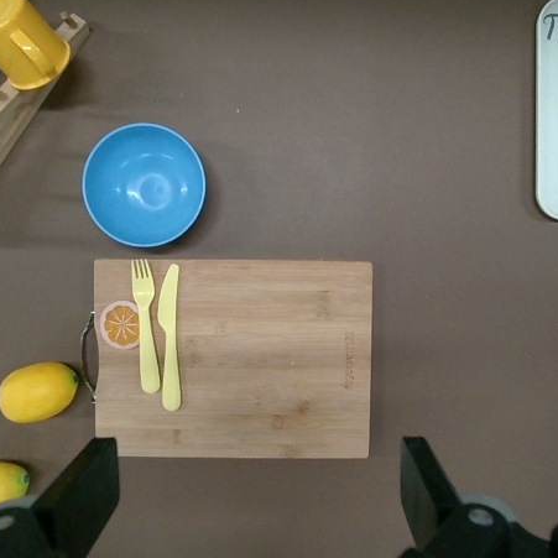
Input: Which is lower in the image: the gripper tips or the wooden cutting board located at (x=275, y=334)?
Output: the gripper tips
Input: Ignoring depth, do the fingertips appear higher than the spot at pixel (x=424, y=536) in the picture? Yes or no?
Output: yes
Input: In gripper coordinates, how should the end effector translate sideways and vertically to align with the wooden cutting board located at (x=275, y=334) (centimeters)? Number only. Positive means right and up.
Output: [-0.9, -5.4]
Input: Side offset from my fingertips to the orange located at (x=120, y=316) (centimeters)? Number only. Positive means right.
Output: -19.1
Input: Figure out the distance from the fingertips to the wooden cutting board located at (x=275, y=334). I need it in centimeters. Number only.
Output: 40.6
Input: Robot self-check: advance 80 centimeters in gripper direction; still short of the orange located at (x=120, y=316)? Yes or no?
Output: no
